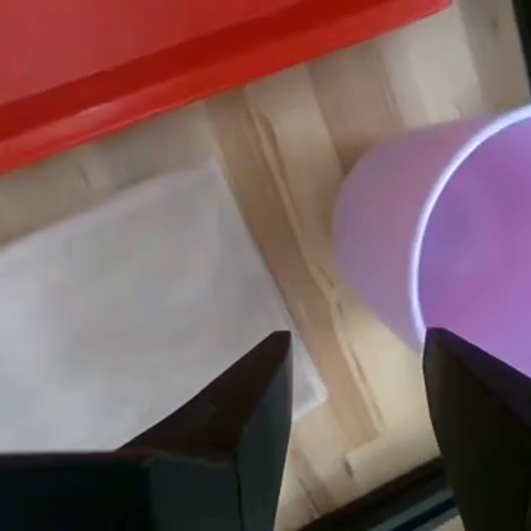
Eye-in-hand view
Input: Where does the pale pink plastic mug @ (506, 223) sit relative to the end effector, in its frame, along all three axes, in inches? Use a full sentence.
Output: In the tool frame, the pale pink plastic mug @ (506, 223) is offset from the fingertips by 2.9 inches to the right, 0.0 inches up and 4.0 inches forward.
